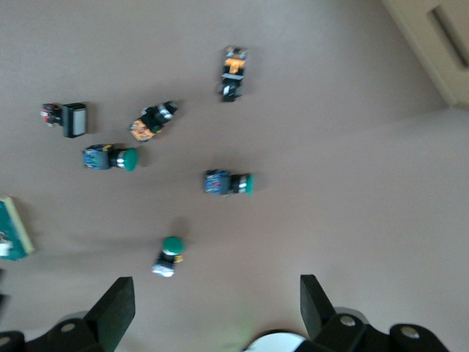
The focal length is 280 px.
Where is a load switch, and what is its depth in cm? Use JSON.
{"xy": [12, 229], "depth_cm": 51.4}
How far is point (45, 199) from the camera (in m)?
0.52
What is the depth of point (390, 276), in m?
0.58
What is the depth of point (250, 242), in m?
0.55
